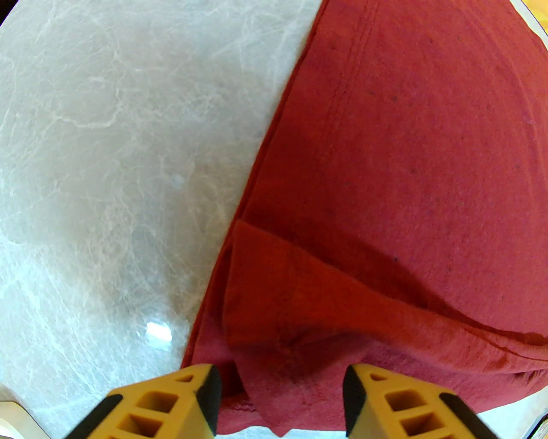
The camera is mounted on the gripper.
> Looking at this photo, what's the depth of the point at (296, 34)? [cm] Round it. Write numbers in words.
Ten centimetres.
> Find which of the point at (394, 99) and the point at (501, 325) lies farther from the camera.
The point at (501, 325).
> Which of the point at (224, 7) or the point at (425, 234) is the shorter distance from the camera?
The point at (224, 7).
